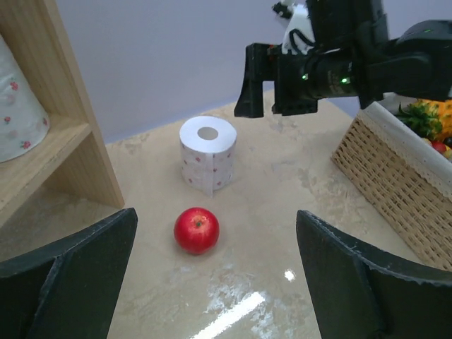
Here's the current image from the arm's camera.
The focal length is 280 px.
> With pixel x growing to the right, is the x of the shelf leg at (85, 176) minus the x of the bare white roll at (207, 137) positive or negative?
Options: negative | positive
negative
> Seen by the camera, which item is not farther left, the bare white roll at (207, 137) or the shelf leg at (85, 176)?
Options: the bare white roll | the shelf leg
the bare white roll
